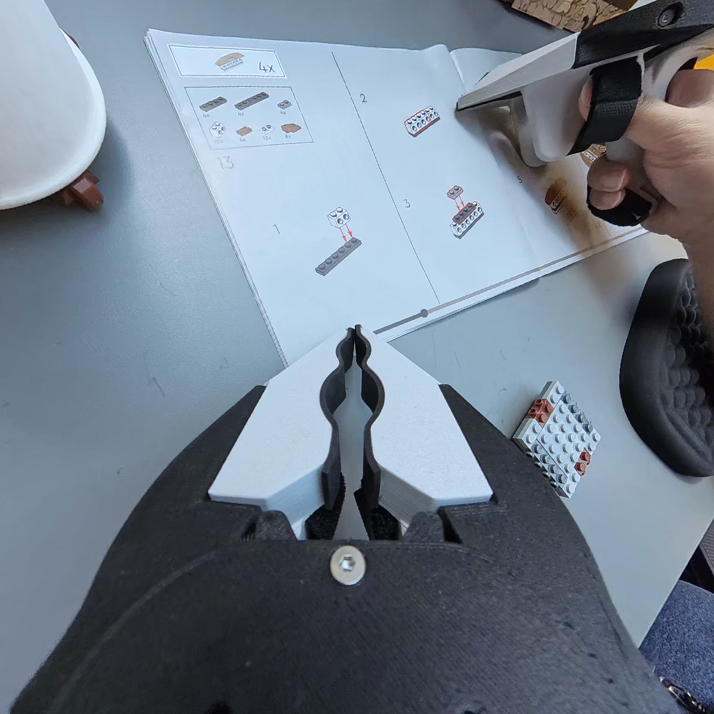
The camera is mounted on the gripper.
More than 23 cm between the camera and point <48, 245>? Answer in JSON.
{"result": false}

